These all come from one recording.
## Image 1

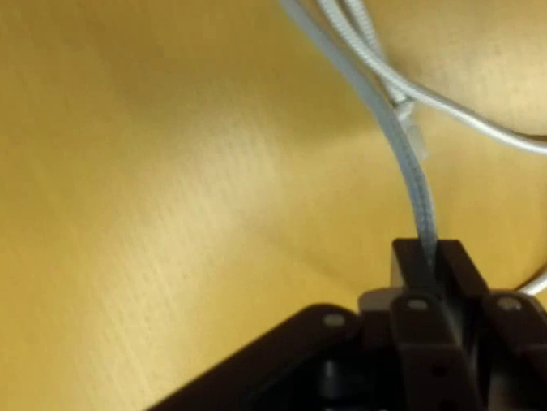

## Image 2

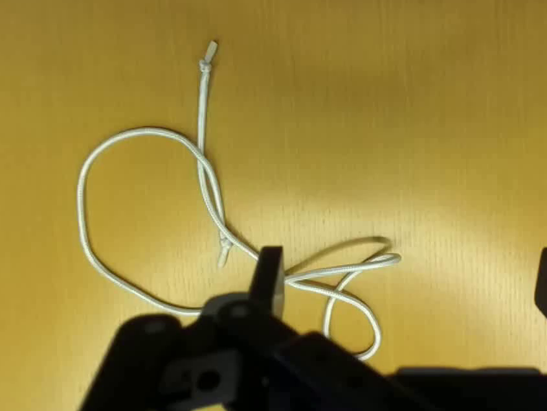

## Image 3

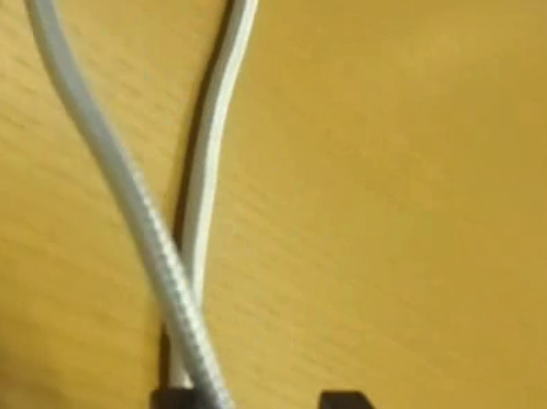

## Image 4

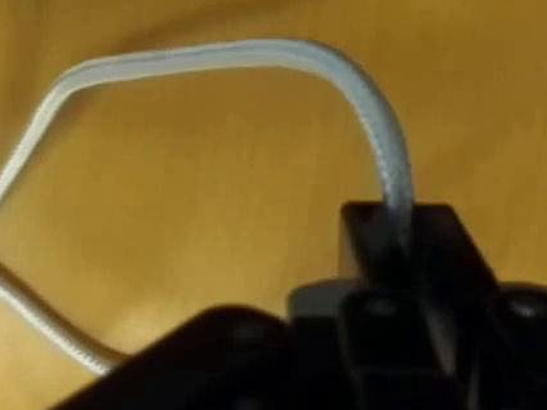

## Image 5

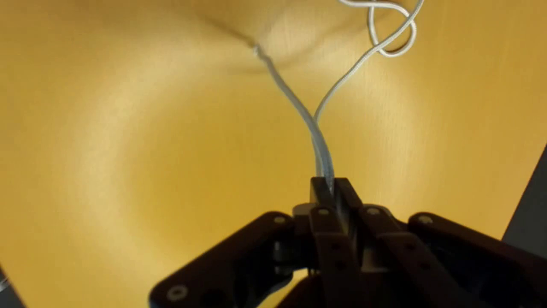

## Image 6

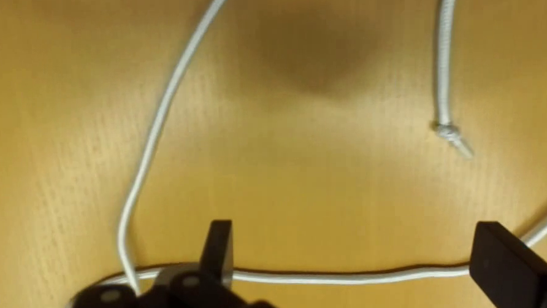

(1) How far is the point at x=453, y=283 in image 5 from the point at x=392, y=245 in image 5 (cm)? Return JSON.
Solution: {"estimate_cm": 2.1}
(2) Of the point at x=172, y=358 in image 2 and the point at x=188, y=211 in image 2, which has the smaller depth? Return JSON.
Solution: {"estimate": "point at x=172, y=358 in image 2"}
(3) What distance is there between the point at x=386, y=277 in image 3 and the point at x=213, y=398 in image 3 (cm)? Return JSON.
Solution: {"estimate_cm": 15.1}
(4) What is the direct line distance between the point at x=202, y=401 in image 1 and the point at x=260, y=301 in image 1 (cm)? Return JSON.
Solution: {"estimate_cm": 22.5}
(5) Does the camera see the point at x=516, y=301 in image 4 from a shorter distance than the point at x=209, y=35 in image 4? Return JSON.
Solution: {"estimate": true}
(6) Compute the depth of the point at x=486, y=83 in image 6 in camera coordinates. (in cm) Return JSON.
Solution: {"estimate_cm": 27.2}
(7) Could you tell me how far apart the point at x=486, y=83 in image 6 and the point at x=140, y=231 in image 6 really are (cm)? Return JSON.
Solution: {"estimate_cm": 23.9}
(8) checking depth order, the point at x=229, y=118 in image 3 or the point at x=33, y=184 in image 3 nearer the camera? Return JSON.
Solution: {"estimate": "point at x=33, y=184 in image 3"}
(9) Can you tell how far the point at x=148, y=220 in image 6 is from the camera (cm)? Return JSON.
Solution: {"estimate_cm": 30.0}
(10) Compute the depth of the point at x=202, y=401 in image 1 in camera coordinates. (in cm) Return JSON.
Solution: {"estimate_cm": 9.8}
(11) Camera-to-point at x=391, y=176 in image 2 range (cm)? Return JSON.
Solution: {"estimate_cm": 43.8}
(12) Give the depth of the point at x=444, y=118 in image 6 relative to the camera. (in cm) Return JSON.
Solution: {"estimate_cm": 27.8}
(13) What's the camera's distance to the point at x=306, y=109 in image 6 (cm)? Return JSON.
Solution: {"estimate_cm": 27.5}
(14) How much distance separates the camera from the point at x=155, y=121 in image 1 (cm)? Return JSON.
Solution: {"estimate_cm": 28.9}
